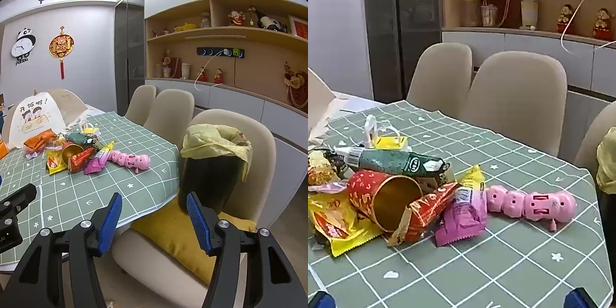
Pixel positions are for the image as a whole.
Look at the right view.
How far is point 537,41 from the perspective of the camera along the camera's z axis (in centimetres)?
118.9

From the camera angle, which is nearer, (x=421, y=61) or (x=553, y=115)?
(x=553, y=115)

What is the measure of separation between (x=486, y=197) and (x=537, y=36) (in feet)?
3.316

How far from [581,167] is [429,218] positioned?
0.400 m

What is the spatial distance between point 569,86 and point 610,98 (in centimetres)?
17.4

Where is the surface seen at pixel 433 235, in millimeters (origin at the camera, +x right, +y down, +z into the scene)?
(-32, 92, 347)

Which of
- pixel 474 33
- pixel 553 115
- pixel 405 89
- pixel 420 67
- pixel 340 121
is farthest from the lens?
pixel 405 89

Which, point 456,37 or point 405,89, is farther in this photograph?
point 405,89

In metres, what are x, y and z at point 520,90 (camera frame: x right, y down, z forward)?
(0.210, -0.238, 1.116)

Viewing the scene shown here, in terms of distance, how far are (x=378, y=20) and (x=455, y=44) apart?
821 millimetres

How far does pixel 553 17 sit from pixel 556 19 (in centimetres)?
1.8

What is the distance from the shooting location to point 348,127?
71.2 centimetres

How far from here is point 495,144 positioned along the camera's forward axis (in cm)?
59.0

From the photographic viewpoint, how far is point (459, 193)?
1.207ft

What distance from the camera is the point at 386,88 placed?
2.132 m

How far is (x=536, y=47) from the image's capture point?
1205 mm

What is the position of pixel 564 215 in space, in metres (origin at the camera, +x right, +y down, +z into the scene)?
(0.122, 0.069, 0.351)

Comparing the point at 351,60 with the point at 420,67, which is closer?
the point at 420,67

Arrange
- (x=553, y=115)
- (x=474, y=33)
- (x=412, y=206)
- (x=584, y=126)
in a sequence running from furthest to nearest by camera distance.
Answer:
(x=474, y=33) → (x=584, y=126) → (x=553, y=115) → (x=412, y=206)

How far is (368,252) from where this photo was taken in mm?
319

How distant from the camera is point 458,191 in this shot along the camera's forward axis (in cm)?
37.1

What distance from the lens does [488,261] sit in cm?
30.9

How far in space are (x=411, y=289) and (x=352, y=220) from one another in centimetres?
13.0
